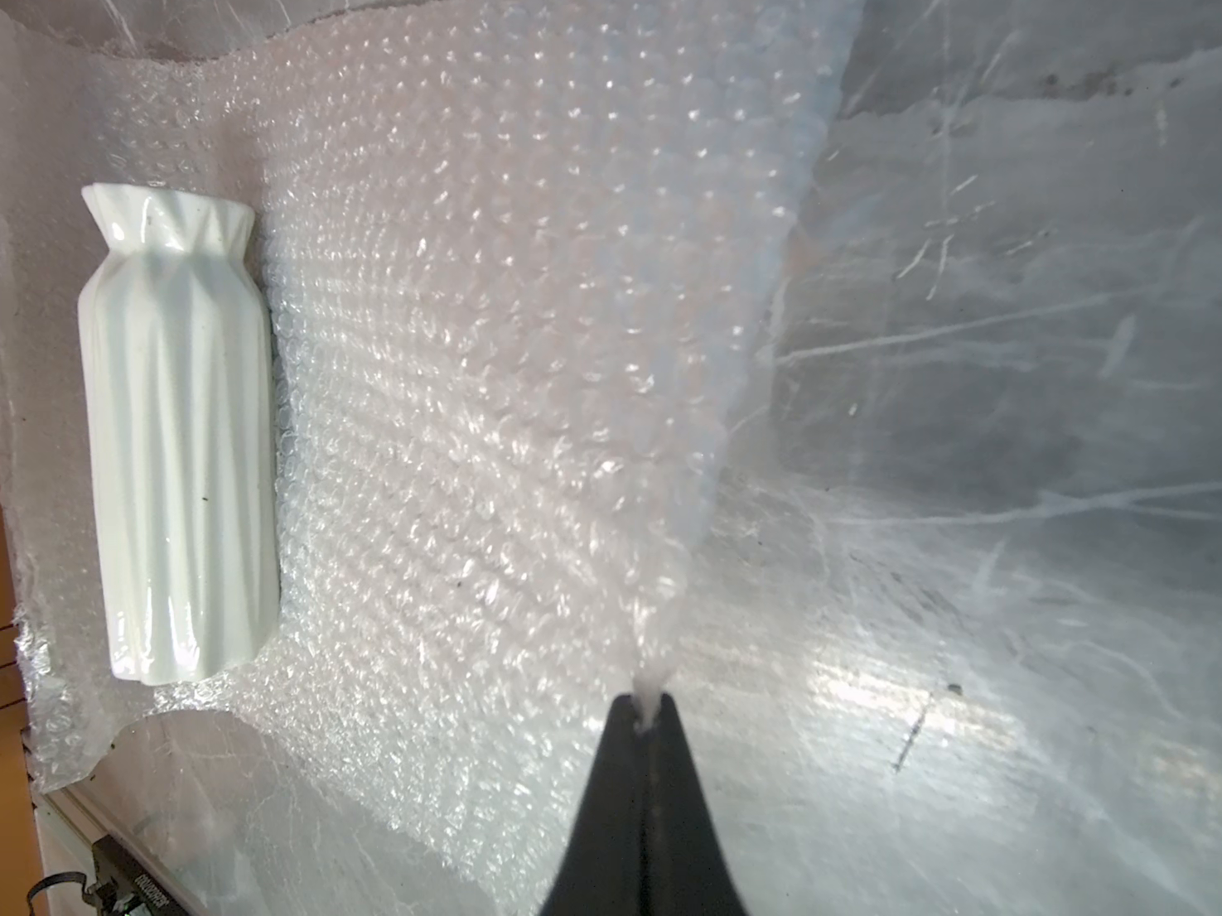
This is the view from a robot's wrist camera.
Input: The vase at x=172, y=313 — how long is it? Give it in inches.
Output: Looks like 7.2 inches.
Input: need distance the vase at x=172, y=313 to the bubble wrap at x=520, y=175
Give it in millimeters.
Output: I'd say 155 millimeters.
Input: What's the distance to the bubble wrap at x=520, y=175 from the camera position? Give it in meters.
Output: Depth: 0.156 meters.
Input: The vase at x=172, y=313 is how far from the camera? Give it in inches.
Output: About 8.2 inches from the camera.
